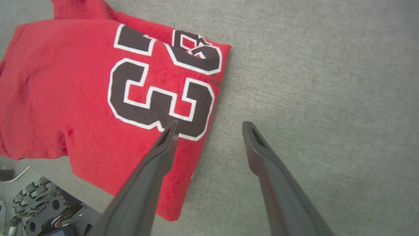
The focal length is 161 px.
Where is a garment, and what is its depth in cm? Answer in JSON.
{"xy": [65, 98], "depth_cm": 13.0}
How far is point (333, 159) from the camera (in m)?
0.126
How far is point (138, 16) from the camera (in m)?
0.169
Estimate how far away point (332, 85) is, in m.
0.130
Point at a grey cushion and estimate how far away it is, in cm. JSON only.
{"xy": [327, 81], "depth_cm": 13.0}
